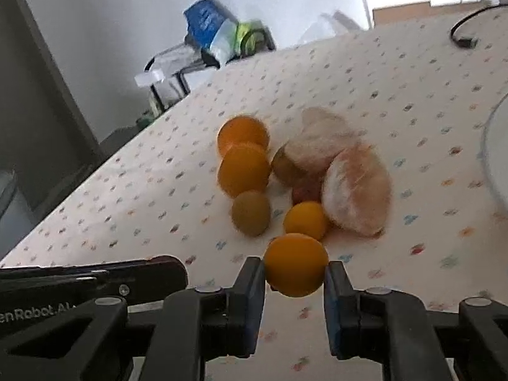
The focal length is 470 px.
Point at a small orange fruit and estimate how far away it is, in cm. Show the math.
Location: (245, 170)
Opposite edges: (218, 174), (269, 163)
Span in pixels = √((269 − 218)² + (174 − 163)²) = 52 px
True span ≈ 3.6 cm
Distance = focal length × true span / span in pixels = 470 × 3.6 / 52 = 32.5 cm
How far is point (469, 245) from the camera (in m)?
0.21
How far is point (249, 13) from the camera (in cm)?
202.6
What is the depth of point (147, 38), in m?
2.36
